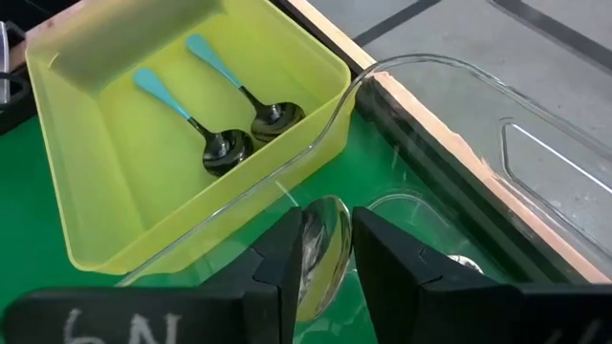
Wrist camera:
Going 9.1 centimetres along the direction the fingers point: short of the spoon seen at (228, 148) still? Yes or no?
Yes.
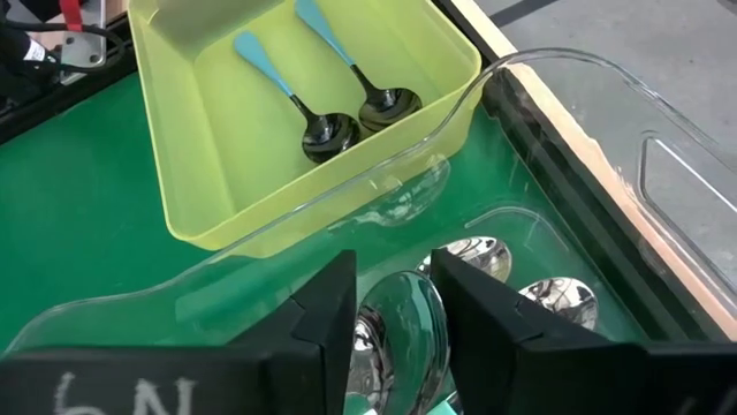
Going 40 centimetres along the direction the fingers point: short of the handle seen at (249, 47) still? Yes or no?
No.
